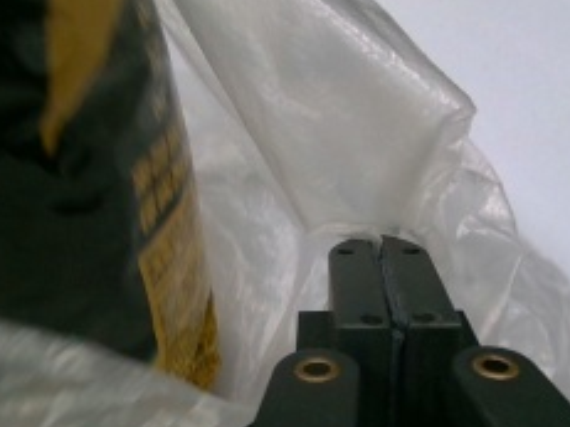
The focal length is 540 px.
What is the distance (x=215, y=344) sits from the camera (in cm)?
17.2

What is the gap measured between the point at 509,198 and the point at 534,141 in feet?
0.111

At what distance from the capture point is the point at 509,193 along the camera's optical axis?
0.695 ft

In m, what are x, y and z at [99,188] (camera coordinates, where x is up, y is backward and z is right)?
(0.004, -0.092, -0.030)

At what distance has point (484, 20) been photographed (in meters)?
0.278

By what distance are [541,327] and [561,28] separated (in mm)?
172

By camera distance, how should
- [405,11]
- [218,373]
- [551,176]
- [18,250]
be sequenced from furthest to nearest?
[405,11] > [551,176] > [218,373] > [18,250]

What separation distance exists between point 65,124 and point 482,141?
0.191 m

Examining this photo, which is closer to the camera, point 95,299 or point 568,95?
point 95,299

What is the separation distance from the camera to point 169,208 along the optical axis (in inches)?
4.21

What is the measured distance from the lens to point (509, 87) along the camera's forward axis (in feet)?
0.811

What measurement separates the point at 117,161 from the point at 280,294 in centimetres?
10.9

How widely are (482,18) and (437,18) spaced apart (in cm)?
2.3

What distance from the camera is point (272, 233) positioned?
0.206 metres

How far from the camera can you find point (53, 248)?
0.090 m

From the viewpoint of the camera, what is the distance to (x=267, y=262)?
0.654ft

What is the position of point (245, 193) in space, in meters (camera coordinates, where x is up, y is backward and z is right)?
(0.008, -0.216, -0.015)

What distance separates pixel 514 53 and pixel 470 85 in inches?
1.31

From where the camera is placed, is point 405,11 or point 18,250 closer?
point 18,250

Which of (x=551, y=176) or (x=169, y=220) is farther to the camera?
(x=551, y=176)

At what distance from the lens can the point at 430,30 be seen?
279 millimetres

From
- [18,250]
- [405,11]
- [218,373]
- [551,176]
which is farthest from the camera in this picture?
[405,11]

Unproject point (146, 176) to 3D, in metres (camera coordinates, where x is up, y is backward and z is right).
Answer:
(0.007, -0.103, -0.025)
